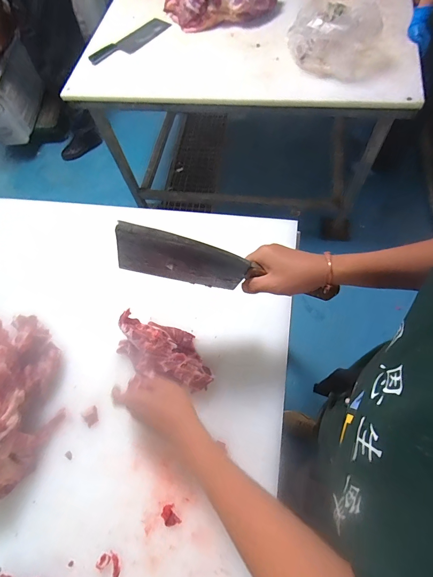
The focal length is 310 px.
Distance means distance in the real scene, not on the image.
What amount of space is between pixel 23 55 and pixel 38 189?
0.681 meters

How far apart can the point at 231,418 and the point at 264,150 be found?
1.357 metres

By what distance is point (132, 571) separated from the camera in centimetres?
47.1

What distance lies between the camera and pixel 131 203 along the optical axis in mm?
1543

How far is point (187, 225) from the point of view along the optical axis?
0.730m

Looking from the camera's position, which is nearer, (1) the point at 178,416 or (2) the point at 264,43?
(1) the point at 178,416

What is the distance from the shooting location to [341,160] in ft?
4.915

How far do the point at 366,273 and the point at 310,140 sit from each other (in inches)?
46.22

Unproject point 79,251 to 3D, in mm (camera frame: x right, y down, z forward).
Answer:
(-316, -86, 713)

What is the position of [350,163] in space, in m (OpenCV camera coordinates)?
(0.653, -0.609, 1.509)

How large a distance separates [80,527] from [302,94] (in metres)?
1.276

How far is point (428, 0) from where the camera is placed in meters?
0.912

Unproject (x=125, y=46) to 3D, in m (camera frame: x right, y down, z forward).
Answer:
(-0.310, -0.825, 1.054)

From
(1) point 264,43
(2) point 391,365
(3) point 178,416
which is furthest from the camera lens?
(1) point 264,43

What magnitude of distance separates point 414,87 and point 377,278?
77.9 cm

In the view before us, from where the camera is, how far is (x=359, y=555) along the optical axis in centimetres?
21.1

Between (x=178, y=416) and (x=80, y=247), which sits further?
(x=80, y=247)

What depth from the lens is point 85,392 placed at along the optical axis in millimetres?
587

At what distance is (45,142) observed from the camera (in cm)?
171.3

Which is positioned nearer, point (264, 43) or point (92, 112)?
point (264, 43)

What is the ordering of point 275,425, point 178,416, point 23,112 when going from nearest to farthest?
point 178,416 → point 275,425 → point 23,112

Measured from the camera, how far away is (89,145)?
1.779m

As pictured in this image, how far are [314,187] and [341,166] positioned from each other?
19.1 cm
